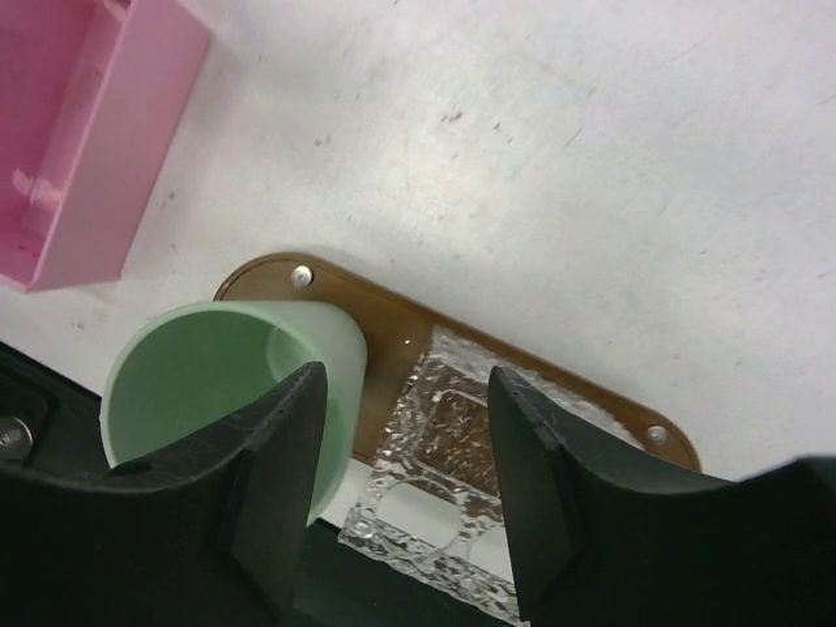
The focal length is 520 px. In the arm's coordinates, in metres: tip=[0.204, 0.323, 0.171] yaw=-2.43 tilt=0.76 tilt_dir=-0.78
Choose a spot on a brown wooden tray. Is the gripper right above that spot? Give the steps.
Brown wooden tray: pixel (396, 325)
Going straight down, the gripper lands at: (426, 315)
Error right in the image ≈ -0.017 m
Error up in the image ≈ -0.006 m
Image right, in the arm's axes = (cos(yaw), sin(yaw)) = (cos(-2.43), sin(-2.43)) = (-0.757, -0.653)
Image up, in the arm's axes = (-sin(yaw), cos(yaw)) = (0.653, -0.757)
Move = error right × image right + error up × image up = -0.017 × (-0.757, -0.653) + (-0.006) × (0.653, -0.757) = (0.009, 0.016) m
New position = tip + move = (0.204, 0.323) + (0.009, 0.016) = (0.213, 0.339) m
Distance to move = √(0.009² + 0.016²) = 0.018 m
Lined up (within 0.02 m)? 0.018 < 0.02, so yes
